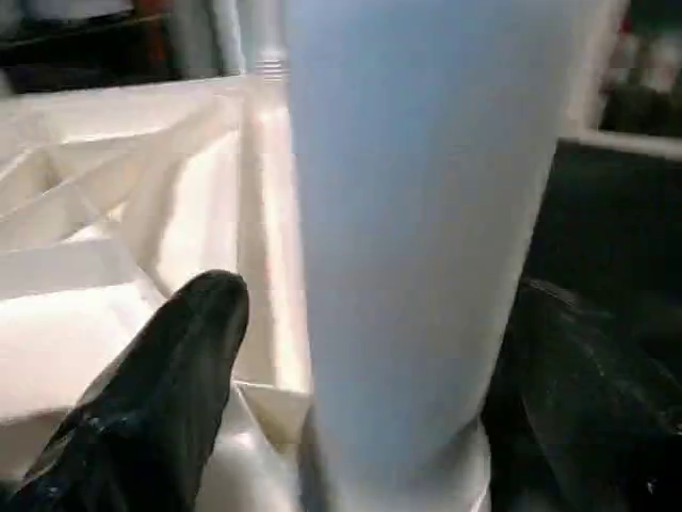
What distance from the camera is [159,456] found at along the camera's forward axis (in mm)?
55

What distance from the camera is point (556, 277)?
9.57 inches

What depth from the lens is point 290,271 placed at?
0.239 meters

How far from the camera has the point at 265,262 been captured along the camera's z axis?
0.244 metres

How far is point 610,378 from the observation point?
6.4 cm

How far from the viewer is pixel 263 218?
28.4cm

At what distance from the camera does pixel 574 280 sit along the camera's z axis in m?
0.242

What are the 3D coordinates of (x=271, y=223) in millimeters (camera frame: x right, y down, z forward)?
(-42, -24, 278)

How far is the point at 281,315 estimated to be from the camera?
21.4 cm

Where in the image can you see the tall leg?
(426, 213)

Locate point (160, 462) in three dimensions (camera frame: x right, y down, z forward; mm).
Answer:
(-22, 26, 55)
